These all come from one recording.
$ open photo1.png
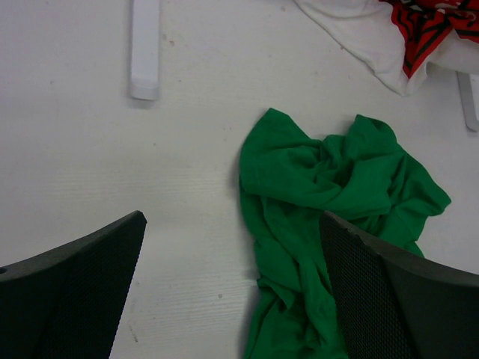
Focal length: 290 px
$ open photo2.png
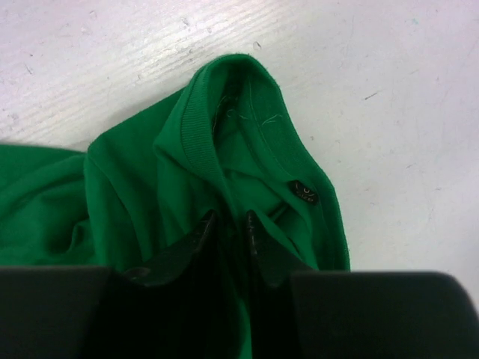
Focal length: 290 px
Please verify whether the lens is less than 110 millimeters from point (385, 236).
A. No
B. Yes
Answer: A
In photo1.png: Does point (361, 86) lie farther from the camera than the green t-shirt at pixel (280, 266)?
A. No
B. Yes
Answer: B
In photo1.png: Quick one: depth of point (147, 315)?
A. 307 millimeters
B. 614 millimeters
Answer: A
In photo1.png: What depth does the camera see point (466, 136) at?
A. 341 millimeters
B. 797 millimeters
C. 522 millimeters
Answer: C
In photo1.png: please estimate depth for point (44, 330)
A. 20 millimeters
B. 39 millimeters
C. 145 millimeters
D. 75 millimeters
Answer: D
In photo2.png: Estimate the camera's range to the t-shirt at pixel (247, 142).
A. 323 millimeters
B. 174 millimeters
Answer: B
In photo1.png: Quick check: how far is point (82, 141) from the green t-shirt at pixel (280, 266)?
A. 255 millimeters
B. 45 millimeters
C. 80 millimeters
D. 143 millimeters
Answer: A
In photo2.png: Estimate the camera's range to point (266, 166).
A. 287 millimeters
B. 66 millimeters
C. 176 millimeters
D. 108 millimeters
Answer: C
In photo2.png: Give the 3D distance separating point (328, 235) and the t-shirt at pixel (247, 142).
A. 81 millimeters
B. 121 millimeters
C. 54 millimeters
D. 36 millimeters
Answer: A
